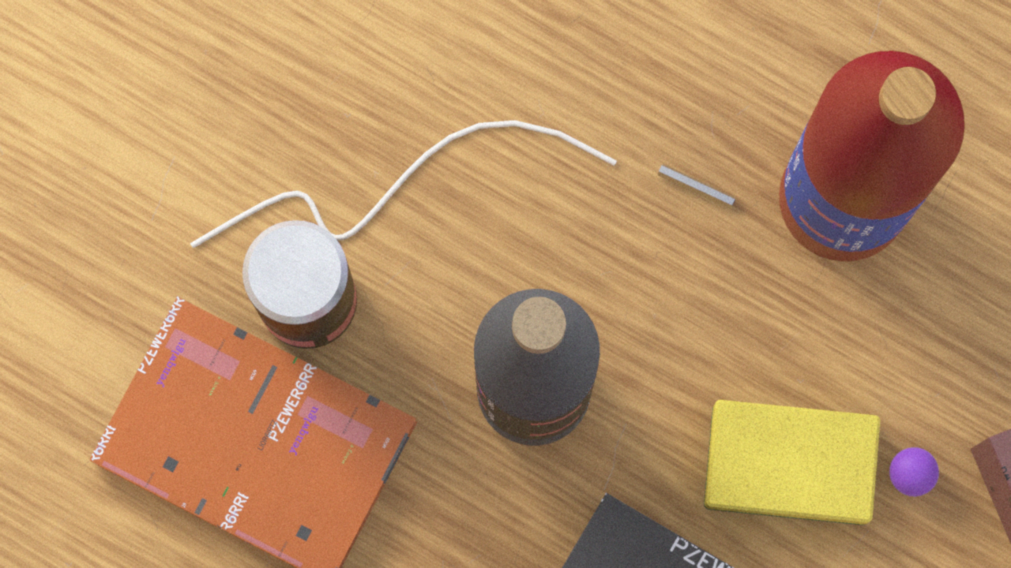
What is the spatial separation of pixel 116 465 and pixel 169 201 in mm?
184

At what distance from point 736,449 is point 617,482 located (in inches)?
3.30

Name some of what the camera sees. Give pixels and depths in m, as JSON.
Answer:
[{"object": "ball", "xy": [914, 472], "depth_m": 1.846}]

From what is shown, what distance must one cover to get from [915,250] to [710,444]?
19.3cm

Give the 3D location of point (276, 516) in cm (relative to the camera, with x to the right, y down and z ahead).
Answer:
(-15.0, 15.2, 185.1)

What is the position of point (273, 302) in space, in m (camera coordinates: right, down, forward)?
(-0.145, 0.012, 1.773)

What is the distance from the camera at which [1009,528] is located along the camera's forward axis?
1855 mm

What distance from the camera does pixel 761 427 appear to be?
6.087 ft

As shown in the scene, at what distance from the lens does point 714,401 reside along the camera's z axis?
188.5 centimetres

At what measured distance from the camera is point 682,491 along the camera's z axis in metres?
1.876

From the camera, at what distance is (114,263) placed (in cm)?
190.1

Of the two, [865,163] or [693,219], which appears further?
[693,219]

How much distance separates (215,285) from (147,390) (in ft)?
0.286

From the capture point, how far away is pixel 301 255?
1.777 m

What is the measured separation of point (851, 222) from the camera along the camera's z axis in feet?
5.799

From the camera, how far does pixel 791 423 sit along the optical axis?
185.6cm

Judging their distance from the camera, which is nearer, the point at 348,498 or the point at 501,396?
the point at 501,396
